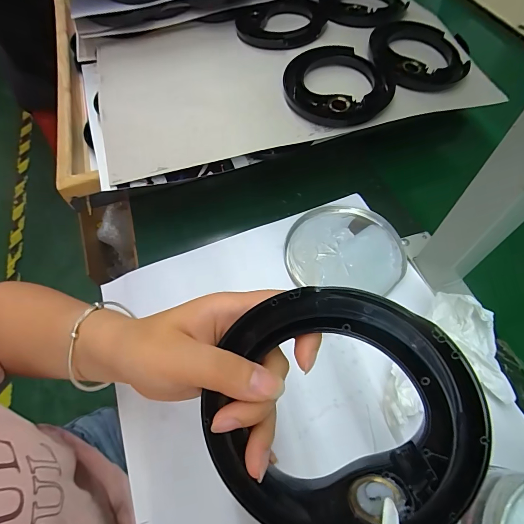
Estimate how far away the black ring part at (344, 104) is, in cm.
41.3
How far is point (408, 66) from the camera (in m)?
0.434
